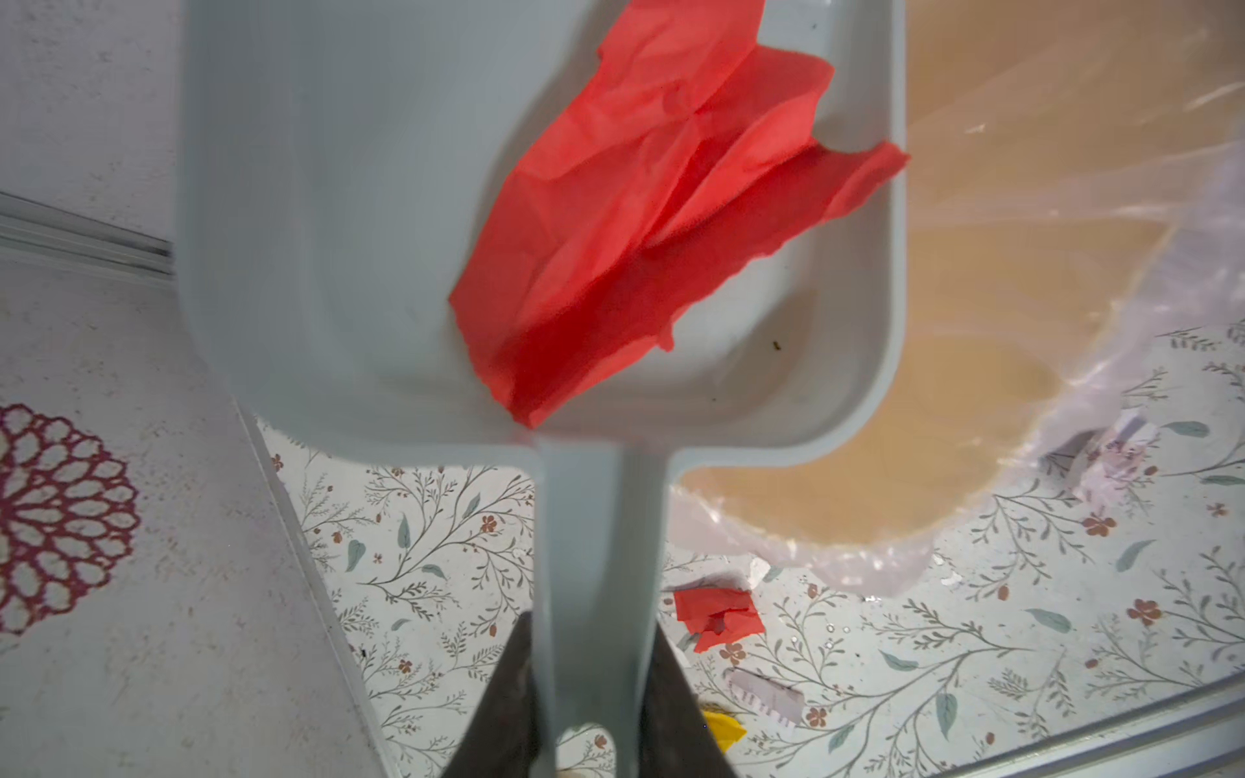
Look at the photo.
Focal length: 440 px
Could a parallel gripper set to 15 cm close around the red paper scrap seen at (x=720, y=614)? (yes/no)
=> yes
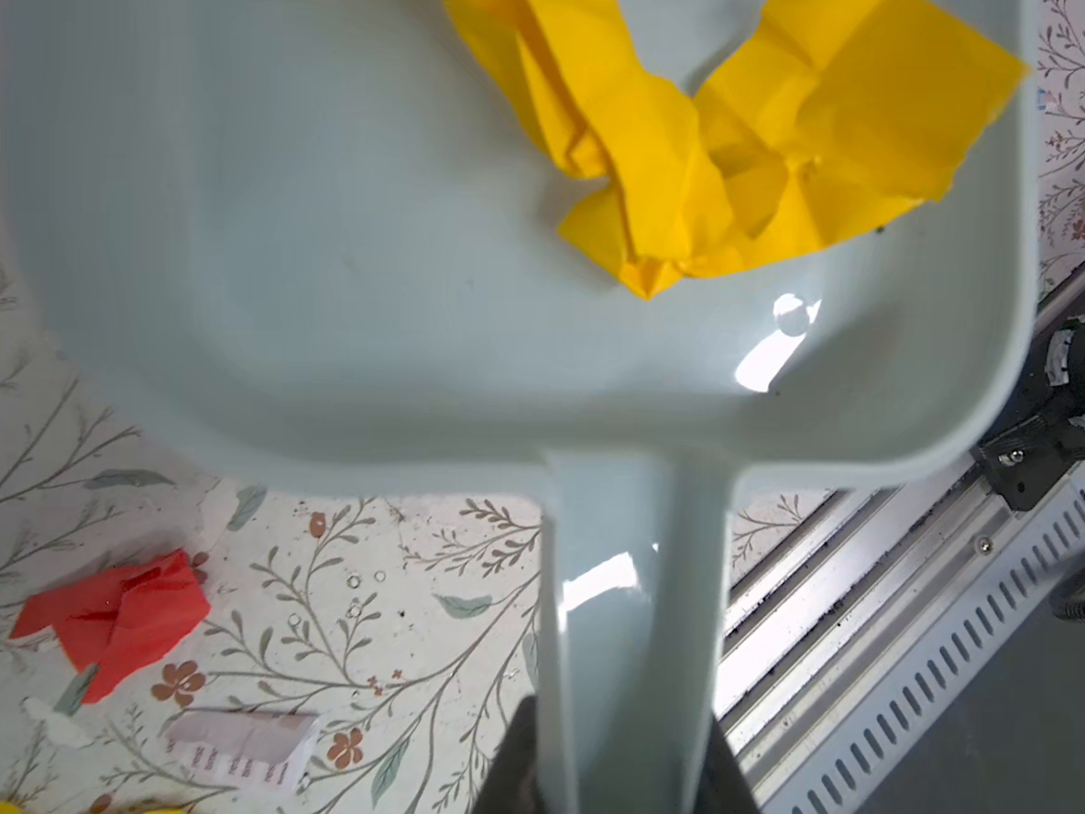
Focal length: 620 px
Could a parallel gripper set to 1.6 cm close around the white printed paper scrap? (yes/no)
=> no
